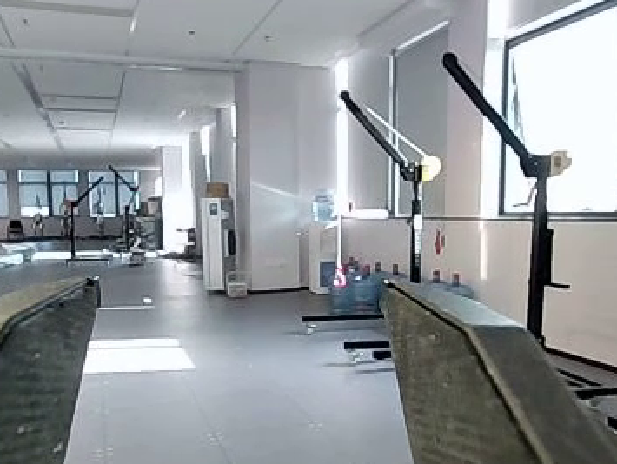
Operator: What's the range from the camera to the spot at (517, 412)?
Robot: roughly 66 millimetres
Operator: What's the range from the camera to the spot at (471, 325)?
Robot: roughly 75 millimetres
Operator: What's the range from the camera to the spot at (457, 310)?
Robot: roughly 80 millimetres
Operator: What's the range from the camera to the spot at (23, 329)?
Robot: roughly 68 millimetres
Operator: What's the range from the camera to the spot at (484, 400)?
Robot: roughly 69 millimetres
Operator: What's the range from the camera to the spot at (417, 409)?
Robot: roughly 87 millimetres
